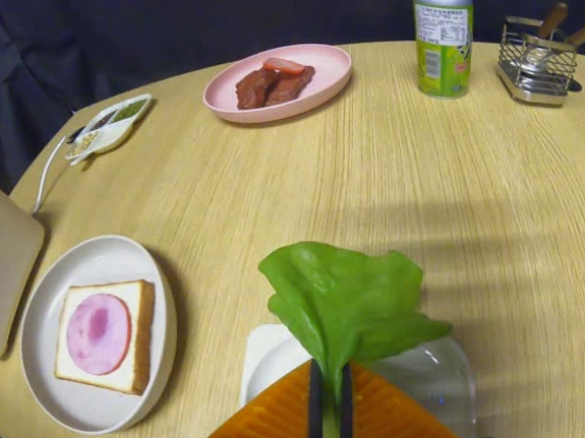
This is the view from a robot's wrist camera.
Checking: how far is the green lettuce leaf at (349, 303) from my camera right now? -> approximately 6.1 inches
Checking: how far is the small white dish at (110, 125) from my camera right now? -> approximately 19.9 inches
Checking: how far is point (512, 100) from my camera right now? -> approximately 11.7 inches
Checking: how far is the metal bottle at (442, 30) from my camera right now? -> approximately 9.7 inches
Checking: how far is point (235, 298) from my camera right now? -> approximately 9.6 inches
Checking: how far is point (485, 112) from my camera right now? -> approximately 11.7 inches
